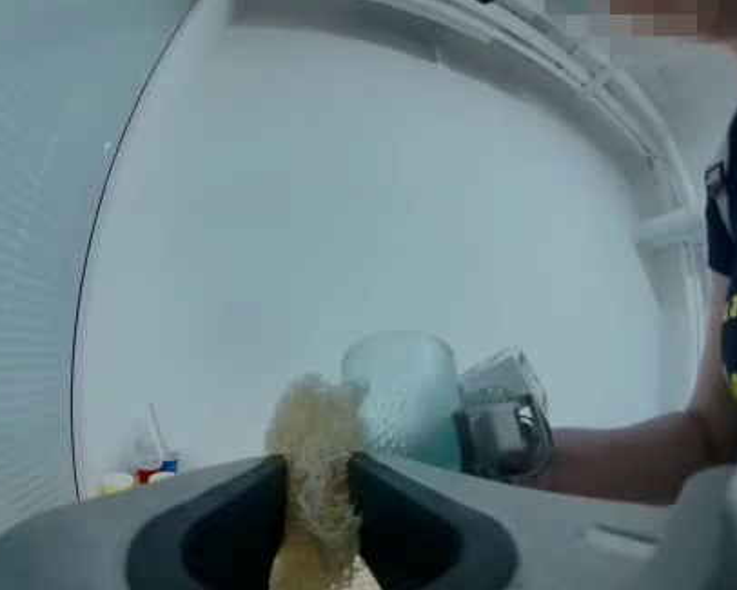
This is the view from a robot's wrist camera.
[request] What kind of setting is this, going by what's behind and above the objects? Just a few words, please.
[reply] Indoors, plain pale wall, white overhead pipes
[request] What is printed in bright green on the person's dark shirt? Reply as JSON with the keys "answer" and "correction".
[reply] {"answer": null, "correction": "The visible print on the dark shirt is yellow, not bright green, and only a small part of it is in view."}
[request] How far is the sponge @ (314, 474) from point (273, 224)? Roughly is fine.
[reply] 80 centimeters
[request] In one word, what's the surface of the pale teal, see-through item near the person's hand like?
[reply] Bumpy
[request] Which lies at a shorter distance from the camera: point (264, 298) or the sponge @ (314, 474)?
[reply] the sponge @ (314, 474)
